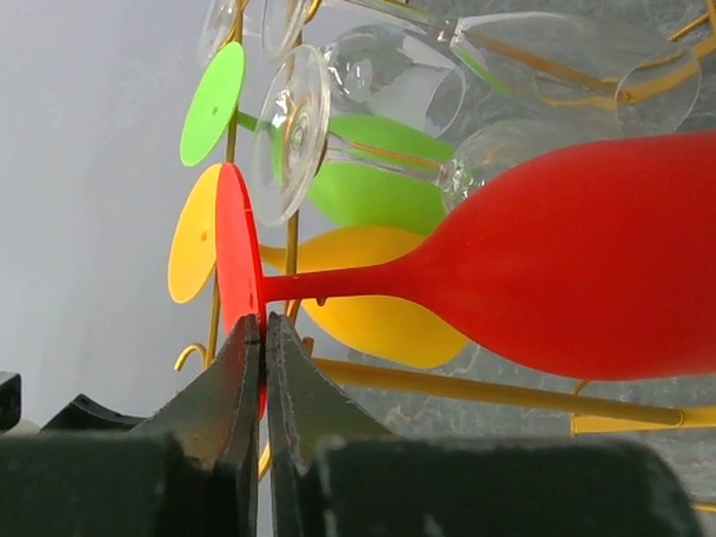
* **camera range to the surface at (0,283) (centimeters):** 71.0
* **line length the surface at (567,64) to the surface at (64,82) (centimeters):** 66.7
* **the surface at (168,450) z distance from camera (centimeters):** 3.4
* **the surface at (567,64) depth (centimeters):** 31.2
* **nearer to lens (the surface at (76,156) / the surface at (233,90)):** surface at (233,90)
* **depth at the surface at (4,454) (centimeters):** 3.1
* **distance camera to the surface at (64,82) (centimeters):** 73.8
